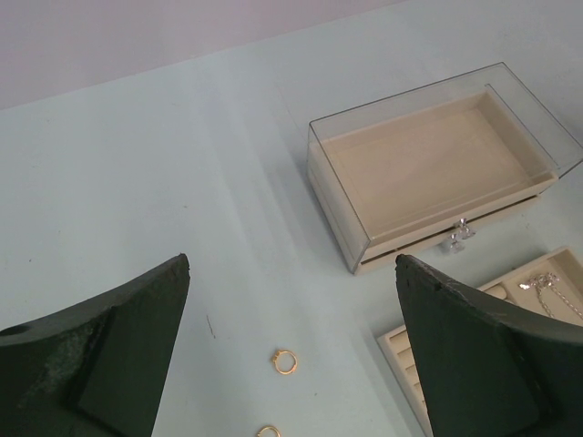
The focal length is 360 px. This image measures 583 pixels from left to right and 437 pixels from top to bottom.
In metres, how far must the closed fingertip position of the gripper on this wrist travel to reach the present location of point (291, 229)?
0.263

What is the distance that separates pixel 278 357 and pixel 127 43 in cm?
43.9

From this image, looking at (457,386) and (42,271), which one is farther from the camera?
(42,271)

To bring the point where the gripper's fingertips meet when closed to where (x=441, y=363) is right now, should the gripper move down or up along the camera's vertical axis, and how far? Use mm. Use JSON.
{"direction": "down", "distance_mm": 24}

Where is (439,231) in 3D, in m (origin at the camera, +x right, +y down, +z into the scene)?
(0.150, 0.011, 0.367)

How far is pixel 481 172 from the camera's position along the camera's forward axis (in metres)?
0.397

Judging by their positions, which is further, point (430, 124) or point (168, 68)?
point (168, 68)

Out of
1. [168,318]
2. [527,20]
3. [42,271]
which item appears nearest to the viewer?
[168,318]

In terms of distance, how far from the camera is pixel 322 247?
40.4 centimetres

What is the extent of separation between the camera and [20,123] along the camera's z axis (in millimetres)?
472

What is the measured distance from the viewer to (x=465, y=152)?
408 mm

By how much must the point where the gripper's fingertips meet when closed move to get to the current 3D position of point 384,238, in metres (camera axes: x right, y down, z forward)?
(0.089, -0.001, 0.193)

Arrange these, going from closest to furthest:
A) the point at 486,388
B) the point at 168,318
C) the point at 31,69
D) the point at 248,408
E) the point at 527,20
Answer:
the point at 486,388
the point at 168,318
the point at 248,408
the point at 31,69
the point at 527,20

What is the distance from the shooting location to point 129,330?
0.097m

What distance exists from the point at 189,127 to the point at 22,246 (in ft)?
0.787

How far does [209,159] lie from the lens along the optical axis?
0.452 meters

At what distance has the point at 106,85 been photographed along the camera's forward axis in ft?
1.644

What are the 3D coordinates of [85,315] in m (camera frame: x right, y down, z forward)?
(-0.051, 0.023, 0.085)

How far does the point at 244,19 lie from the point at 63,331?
53.0 cm

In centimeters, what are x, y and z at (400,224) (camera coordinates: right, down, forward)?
(10.8, 0.3, 36.3)

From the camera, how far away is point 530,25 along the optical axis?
0.562 metres

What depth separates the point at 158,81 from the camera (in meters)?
0.505

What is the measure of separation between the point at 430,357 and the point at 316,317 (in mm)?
265

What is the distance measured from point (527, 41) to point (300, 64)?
35.9 centimetres

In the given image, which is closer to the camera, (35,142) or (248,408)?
(248,408)

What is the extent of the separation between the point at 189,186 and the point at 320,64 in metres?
0.266

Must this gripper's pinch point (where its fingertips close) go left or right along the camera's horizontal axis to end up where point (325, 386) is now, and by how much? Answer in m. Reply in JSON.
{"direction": "right", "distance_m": 0.032}
